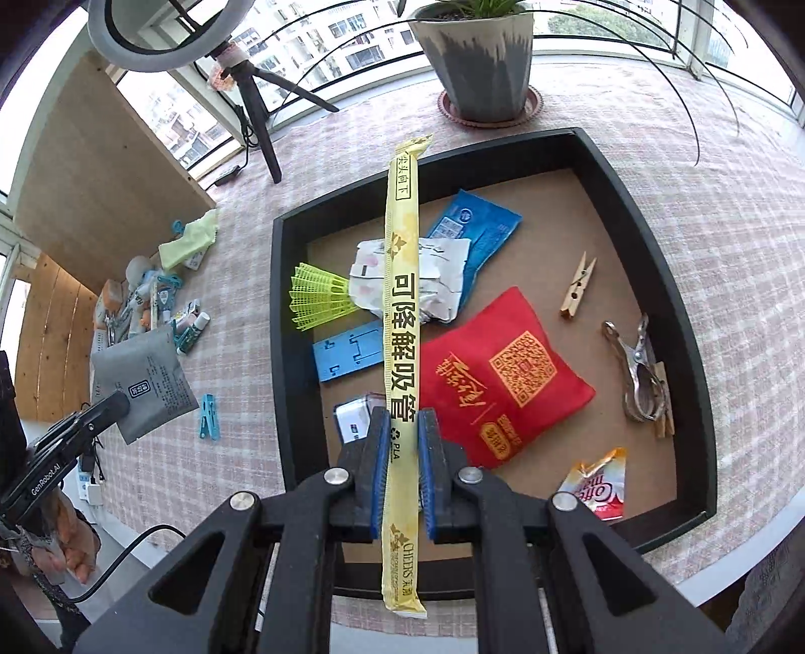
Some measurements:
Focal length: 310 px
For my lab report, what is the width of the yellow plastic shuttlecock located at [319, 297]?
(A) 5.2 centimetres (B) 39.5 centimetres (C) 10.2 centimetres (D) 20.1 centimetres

A

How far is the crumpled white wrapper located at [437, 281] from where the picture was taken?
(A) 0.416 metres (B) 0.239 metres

B

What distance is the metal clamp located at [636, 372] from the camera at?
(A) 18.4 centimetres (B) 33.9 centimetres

A

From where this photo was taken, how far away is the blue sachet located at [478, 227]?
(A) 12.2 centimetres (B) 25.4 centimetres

B

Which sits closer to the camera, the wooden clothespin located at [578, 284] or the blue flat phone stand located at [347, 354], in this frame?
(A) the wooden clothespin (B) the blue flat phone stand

A

